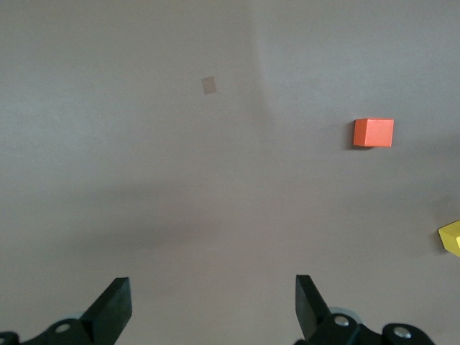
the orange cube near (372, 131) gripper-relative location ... Right: 26 centimeters, then up: 11 centimeters, then forward: 34 centimeters.
